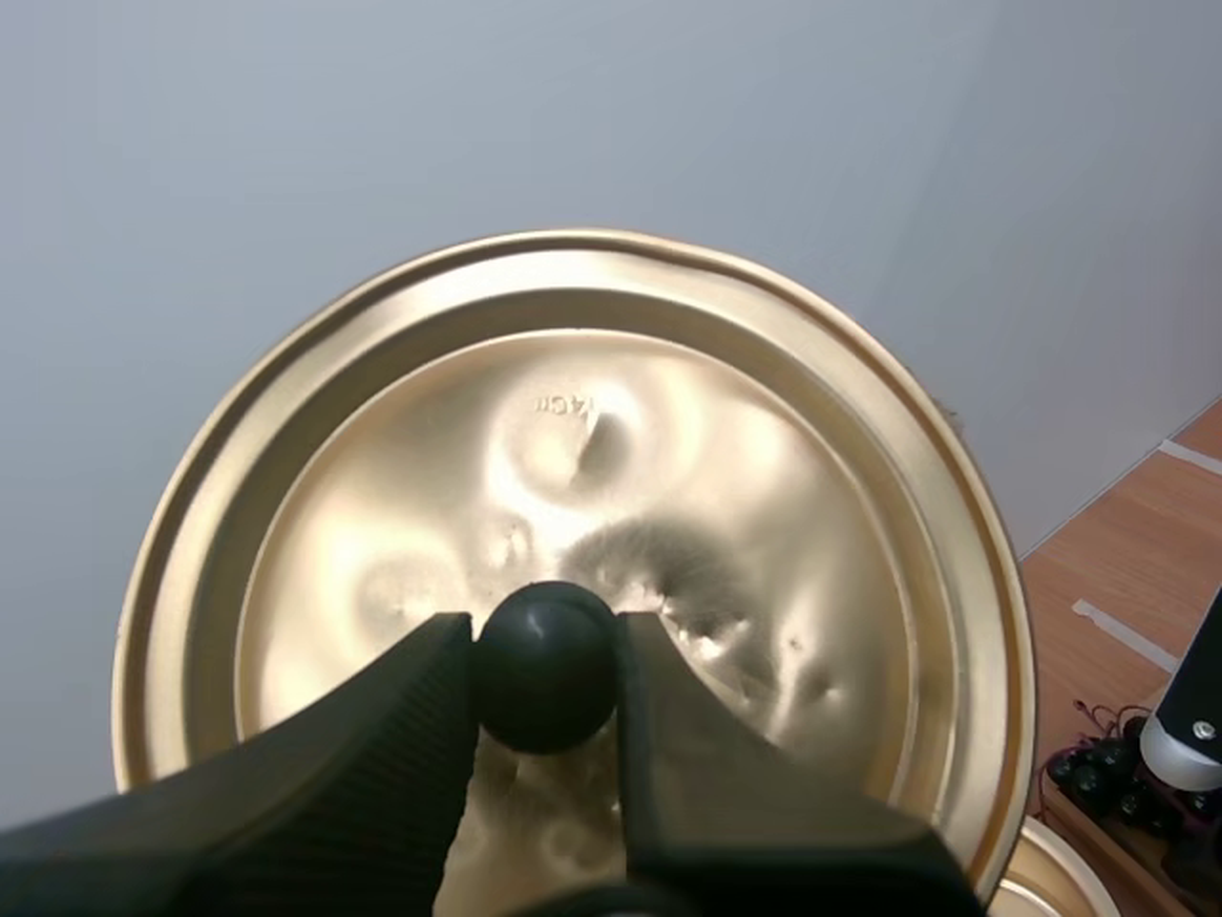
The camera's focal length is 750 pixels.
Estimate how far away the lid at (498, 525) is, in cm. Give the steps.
Actual span ≈ 16.8 cm
Endpoints: (170, 484), (1021, 591)
Span in pixels = √((1021 − 170)² + (591 − 484)²) = 858 px
Distance = focal length × actual span / span in pixels = 750 × 16.8 / 858 = 14.7 cm
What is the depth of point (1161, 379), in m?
0.578
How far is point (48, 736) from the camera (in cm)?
36.0
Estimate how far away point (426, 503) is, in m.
0.155
